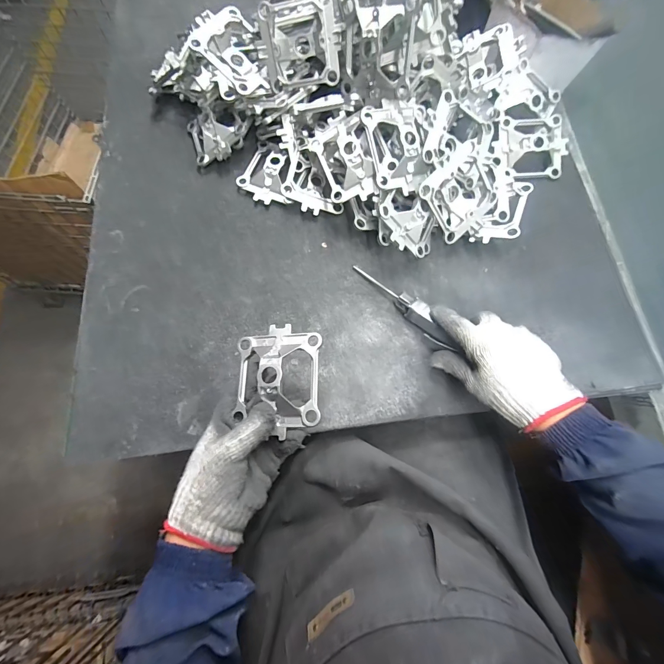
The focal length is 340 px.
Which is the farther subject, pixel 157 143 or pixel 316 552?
pixel 157 143

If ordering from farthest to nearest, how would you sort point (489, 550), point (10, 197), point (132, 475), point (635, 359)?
point (132, 475)
point (10, 197)
point (635, 359)
point (489, 550)

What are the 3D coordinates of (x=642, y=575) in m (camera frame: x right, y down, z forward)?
(0.254, 0.199, 0.275)

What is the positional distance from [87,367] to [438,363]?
18.10 inches

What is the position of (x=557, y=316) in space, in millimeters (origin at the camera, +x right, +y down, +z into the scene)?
(321, -22, 478)

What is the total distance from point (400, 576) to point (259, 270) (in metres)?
0.409

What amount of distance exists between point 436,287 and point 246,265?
283 millimetres

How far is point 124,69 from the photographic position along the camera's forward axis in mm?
587

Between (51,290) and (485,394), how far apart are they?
139.5 centimetres

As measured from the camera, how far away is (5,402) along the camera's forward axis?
3.576ft

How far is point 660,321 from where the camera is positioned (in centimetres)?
49.3

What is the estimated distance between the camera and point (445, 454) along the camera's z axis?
46.5cm

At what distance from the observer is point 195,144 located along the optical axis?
0.545m

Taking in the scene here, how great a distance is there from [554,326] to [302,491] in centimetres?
41.7

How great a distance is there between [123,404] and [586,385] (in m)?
0.613

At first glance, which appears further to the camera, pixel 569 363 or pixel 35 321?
pixel 35 321

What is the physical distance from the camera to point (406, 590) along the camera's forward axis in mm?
307

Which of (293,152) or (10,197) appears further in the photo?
(10,197)

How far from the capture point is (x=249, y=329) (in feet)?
1.549

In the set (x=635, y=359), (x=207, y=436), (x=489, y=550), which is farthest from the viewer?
(x=635, y=359)

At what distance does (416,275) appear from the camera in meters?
0.504

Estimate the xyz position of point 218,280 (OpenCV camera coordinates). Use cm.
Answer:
(-16.6, -7.5, 49.1)

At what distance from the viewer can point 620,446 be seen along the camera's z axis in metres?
0.293
